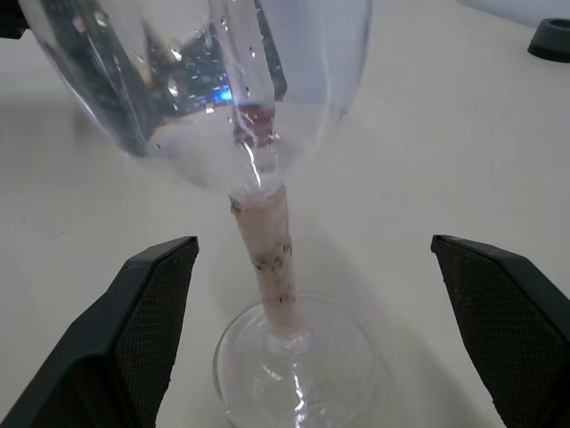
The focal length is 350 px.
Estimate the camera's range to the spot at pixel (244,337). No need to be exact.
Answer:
I'd say 149 mm.
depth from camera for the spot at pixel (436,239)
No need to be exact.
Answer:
It's about 101 mm away.
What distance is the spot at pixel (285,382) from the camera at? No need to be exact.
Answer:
Close to 142 mm.
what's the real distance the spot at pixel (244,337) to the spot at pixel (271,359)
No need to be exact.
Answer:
Around 14 mm, point to point.
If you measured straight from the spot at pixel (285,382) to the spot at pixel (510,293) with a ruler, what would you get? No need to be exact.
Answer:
It comes to 100 mm.
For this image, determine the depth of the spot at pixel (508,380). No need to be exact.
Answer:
Close to 69 mm.
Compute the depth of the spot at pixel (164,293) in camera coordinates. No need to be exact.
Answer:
The depth is 75 mm.
